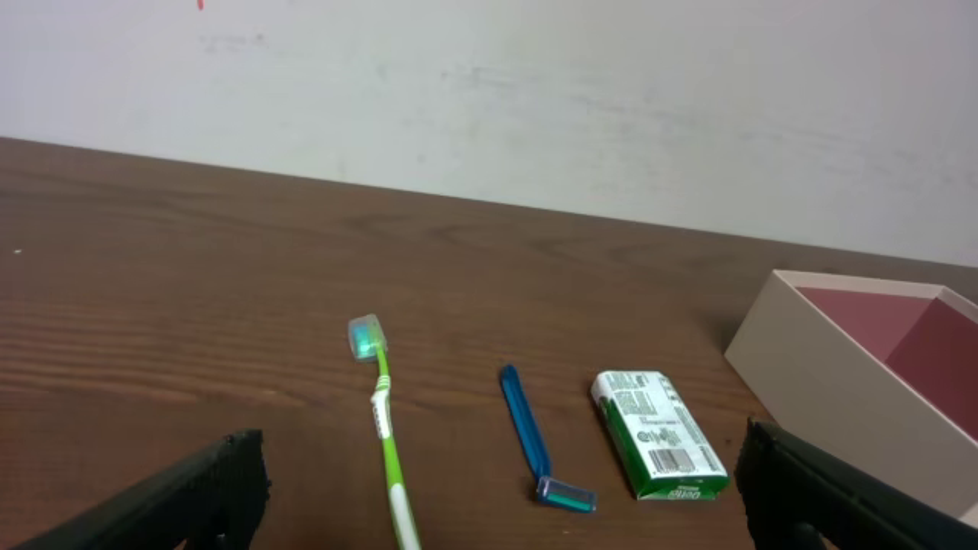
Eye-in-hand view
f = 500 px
<question>Suppose a half-photo thumbnail must exclude the green packet at (674, 468). Which half, right or left, should it show?</question>
<answer>left</answer>
<question>If the green packet at (674, 468) is the target, is a rightward correction in the camera view the wrong move?</question>
<answer>no</answer>
